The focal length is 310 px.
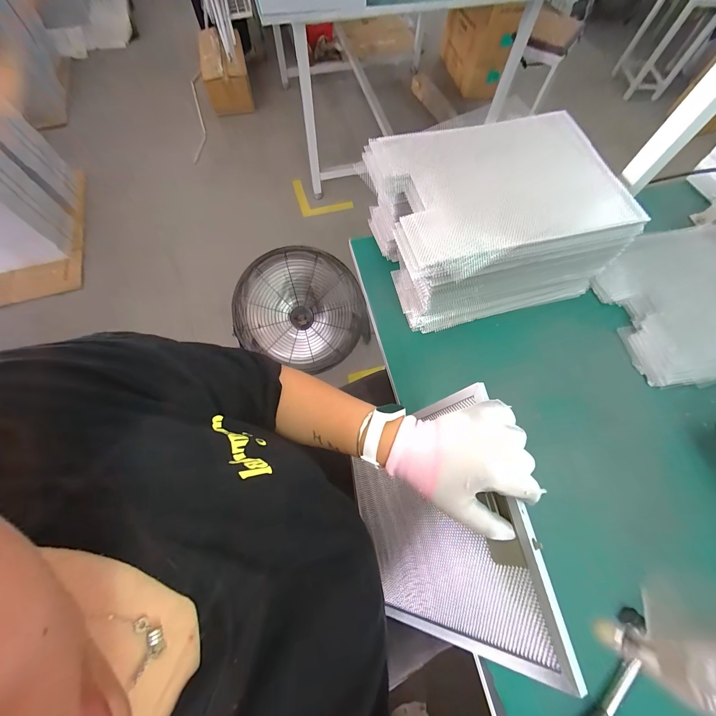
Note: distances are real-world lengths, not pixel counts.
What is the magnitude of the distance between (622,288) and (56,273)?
2.203m

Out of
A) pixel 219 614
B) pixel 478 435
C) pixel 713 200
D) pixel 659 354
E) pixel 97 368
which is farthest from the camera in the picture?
pixel 713 200

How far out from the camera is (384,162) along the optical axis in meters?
0.504

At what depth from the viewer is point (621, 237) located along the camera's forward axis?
1.501ft

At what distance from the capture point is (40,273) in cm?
149.0

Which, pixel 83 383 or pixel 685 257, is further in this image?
pixel 685 257

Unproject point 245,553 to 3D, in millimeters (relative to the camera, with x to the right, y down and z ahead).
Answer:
(-80, 139, 221)

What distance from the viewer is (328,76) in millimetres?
1925

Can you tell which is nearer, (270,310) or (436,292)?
(436,292)

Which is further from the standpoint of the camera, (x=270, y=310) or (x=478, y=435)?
(x=270, y=310)

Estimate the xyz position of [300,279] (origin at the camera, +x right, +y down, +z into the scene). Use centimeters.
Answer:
(-19.2, -26.3, 103.3)

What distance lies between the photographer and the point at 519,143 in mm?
475

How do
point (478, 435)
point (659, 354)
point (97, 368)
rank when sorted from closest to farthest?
1. point (97, 368)
2. point (478, 435)
3. point (659, 354)

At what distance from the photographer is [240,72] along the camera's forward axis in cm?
175.1

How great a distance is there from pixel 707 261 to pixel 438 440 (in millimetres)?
629

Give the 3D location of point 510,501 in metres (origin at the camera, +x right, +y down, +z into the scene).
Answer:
(0.147, 0.138, 0.298)

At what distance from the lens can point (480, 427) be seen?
0.996ft

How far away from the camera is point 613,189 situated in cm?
45.3

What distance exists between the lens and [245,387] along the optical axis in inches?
13.01

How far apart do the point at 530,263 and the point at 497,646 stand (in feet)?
1.506

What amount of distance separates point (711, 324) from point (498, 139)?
44.7cm

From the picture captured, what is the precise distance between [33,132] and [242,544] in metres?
2.364

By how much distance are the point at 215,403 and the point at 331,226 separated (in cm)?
166.3
